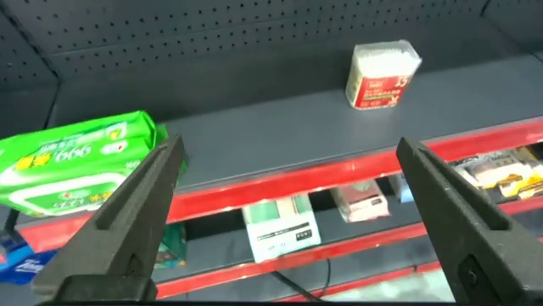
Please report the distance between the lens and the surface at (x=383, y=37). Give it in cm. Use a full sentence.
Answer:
From the lens, the surface at (x=383, y=37) is about 54.8 cm away.
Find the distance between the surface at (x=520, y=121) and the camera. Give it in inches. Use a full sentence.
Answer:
From the lens, the surface at (x=520, y=121) is about 15.8 in away.
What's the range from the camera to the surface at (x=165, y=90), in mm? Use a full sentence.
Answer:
In this image, the depth of the surface at (x=165, y=90) is roughly 496 mm.
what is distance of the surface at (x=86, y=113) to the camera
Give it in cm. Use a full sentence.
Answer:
From where the picture was taken, the surface at (x=86, y=113) is about 47.6 cm away.
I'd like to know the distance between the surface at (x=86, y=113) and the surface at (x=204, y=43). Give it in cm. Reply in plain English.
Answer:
Straight-line distance, the surface at (x=86, y=113) to the surface at (x=204, y=43): 24.3 cm.
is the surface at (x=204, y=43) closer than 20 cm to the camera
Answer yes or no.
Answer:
No.
